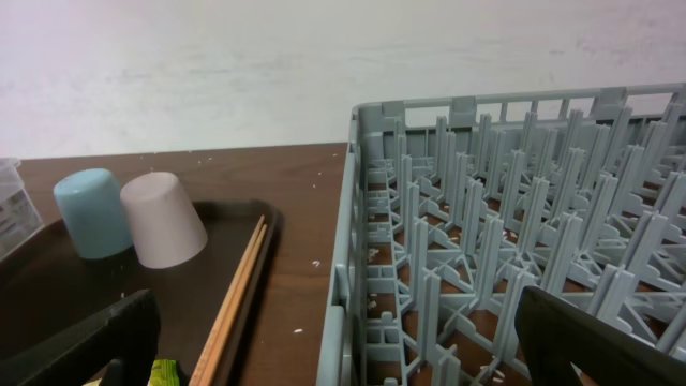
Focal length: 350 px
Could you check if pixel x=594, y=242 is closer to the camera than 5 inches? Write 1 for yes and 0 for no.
0
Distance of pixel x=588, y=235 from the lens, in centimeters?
30.1 centimeters.
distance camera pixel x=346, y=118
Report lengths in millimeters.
588 millimeters.
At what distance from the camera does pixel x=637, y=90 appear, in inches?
16.4 inches.
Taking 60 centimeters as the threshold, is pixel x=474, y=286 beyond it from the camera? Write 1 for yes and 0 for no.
0
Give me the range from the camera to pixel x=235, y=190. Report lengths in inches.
19.8 inches.
